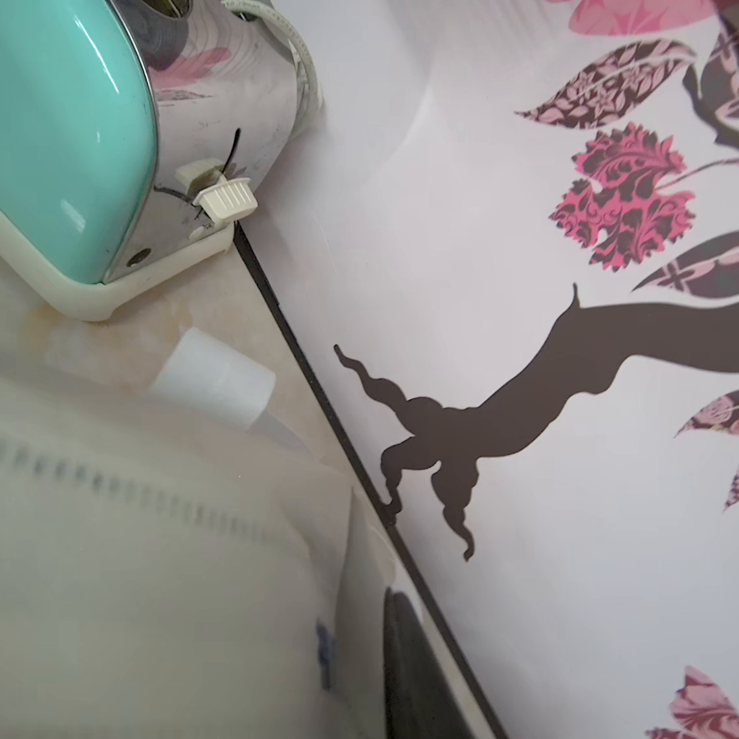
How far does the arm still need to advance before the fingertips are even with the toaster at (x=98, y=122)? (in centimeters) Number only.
18
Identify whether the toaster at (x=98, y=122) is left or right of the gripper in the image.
left
